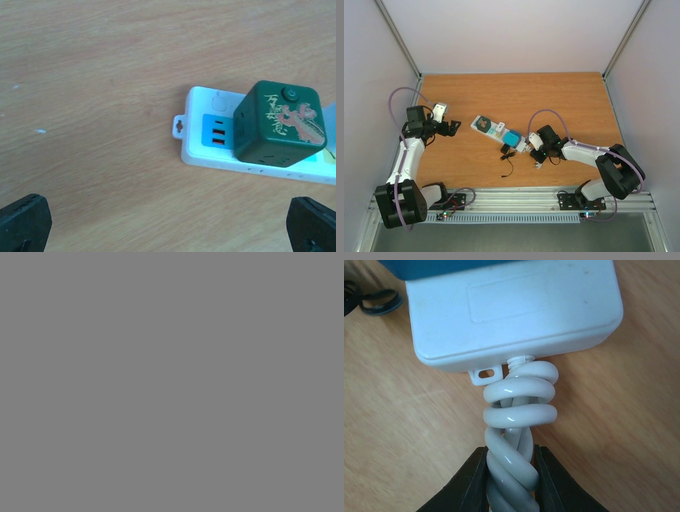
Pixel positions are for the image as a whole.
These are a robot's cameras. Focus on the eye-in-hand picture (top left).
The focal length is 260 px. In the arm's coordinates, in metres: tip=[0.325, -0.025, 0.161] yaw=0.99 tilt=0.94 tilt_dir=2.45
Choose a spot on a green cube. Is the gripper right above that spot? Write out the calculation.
Green cube: pixel (278, 121)
Going straight down, the gripper lands at: (145, 235)
Error right in the picture ≈ 0.092 m
Error up in the picture ≈ 0.075 m
Picture right, in the arm's axes = (cos(yaw), sin(yaw)) = (cos(0.99), sin(0.99)) = (0.549, 0.836)
Picture up, in the arm's axes = (-sin(yaw), cos(yaw)) = (-0.836, 0.549)
Move = error right × picture right + error up × picture up = 0.092 × (0.549, 0.836) + 0.075 × (-0.836, 0.549) = (-0.012, 0.118) m
Goal = tip + move = (0.325, -0.025) + (-0.012, 0.118) = (0.313, 0.093) m
Length of the move = √((-0.012)² + 0.118²) = 0.119 m
Lined up (within 0.02 m)? 0.119 ≥ 0.02, so no
